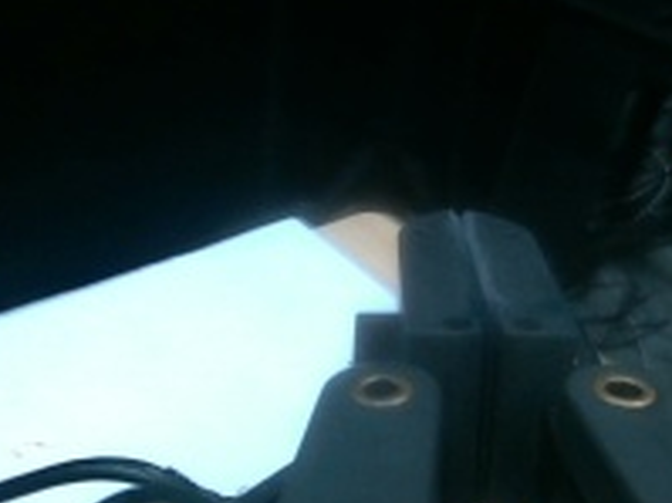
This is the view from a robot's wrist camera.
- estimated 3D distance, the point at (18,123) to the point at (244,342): 67 centimetres
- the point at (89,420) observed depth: 46 centimetres
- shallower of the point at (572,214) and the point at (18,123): the point at (18,123)
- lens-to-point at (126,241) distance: 126 centimetres
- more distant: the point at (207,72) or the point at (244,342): the point at (207,72)
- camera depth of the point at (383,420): 7 centimetres
